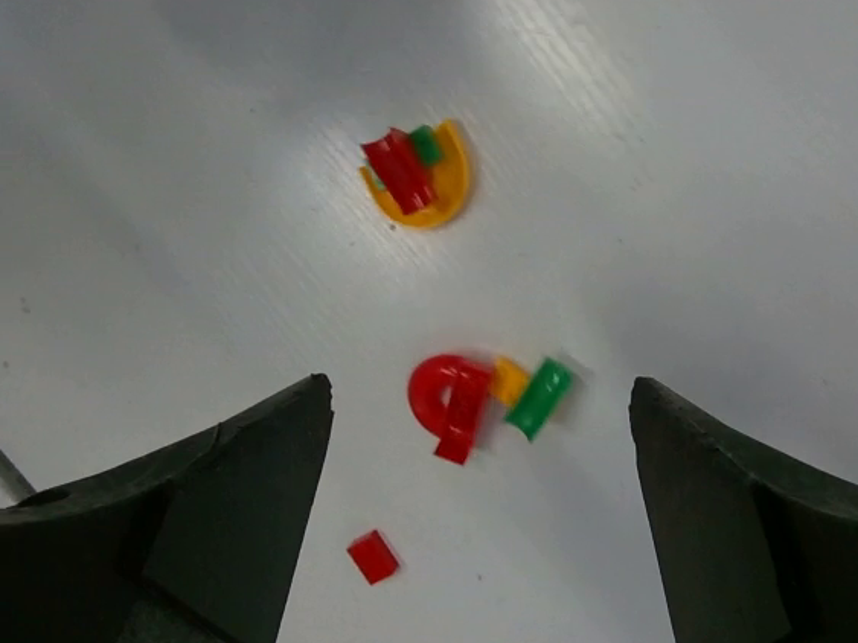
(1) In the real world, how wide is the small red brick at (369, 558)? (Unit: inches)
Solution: approx. 0.8 in
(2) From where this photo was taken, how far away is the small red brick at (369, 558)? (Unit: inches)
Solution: approx. 12.3 in
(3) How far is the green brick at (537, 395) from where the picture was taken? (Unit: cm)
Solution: approx. 26.4 cm
